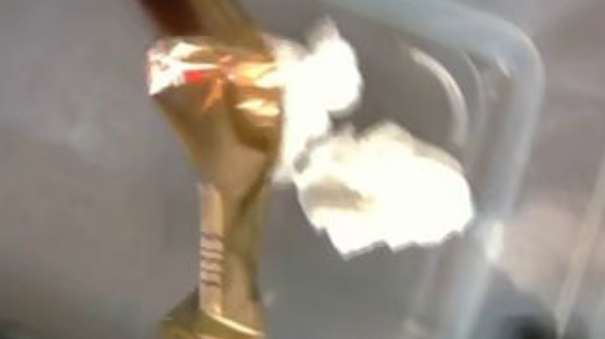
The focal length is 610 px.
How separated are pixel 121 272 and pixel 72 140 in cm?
5.6

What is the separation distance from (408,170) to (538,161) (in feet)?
0.196

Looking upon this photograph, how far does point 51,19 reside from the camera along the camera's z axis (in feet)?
0.795

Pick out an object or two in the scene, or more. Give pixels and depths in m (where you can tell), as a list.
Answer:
- white tissue wad [377,187]: 0.220 m
- gold-brown wrapper [215,179]

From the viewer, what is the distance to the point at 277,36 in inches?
9.40

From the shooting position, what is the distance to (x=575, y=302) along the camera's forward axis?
0.235 meters

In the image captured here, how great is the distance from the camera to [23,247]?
239mm

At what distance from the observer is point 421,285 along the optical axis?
0.234 meters

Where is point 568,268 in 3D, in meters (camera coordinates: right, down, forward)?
(0.099, 0.037, 0.237)

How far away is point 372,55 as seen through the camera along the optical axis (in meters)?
0.238

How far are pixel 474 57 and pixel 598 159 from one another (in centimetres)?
6.2

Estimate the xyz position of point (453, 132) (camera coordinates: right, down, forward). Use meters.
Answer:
(0.057, -0.014, 0.235)

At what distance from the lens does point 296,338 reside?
23.4cm

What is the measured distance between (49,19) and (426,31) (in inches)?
5.98

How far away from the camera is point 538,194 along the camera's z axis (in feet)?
0.788
